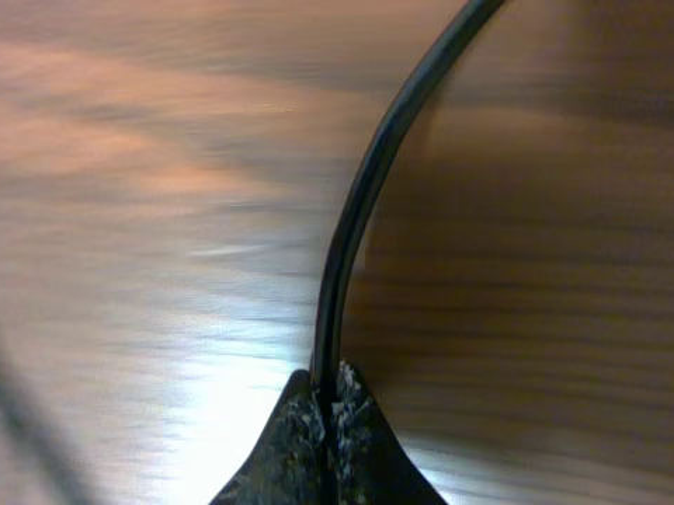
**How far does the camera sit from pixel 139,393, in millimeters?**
106 millimeters.

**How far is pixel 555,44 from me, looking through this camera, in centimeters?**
8 centimeters.

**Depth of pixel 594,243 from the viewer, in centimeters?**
8 centimeters.

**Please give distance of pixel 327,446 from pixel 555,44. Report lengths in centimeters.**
8 centimeters.

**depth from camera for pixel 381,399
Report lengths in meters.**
0.10 meters.

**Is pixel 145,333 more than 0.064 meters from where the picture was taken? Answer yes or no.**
Yes.

